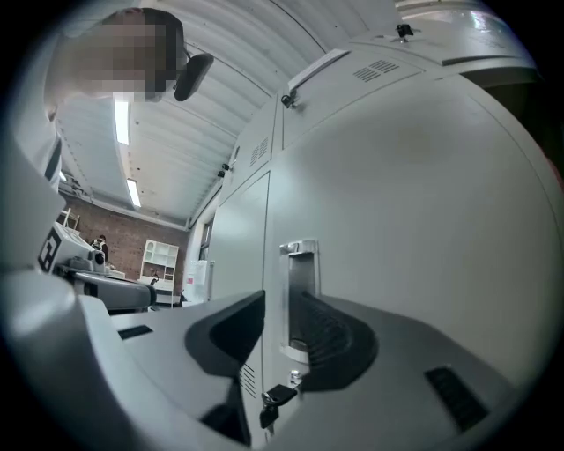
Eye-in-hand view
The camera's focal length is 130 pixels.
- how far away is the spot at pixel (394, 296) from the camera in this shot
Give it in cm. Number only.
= 6.8
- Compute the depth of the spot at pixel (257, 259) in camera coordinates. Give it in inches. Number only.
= 7.2
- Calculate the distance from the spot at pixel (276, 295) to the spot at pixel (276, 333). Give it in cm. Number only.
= 4.4
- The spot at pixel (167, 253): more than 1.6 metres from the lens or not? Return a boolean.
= True
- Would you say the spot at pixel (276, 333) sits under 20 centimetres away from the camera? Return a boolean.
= True
